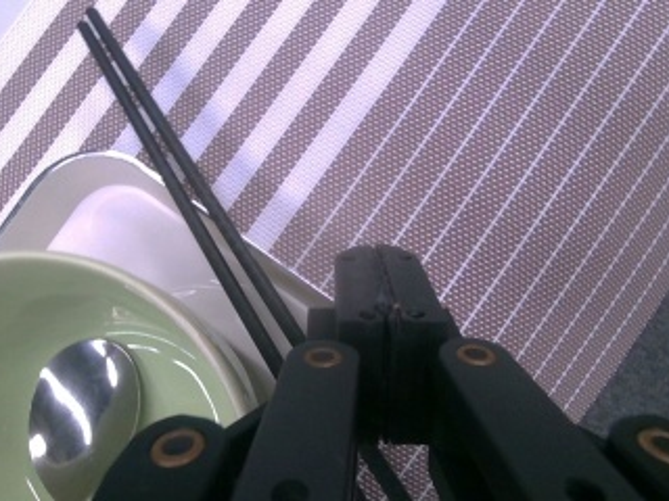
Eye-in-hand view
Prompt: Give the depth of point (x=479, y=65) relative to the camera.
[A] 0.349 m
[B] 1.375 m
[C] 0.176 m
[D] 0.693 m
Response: C

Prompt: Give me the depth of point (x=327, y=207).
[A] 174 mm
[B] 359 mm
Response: A

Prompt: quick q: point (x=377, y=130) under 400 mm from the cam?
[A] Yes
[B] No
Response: A

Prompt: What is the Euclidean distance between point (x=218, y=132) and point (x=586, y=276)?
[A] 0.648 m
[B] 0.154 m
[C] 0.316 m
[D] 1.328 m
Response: B

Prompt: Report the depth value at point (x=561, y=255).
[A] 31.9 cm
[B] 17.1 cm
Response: B

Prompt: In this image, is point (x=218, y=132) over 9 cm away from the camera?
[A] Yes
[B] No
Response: A

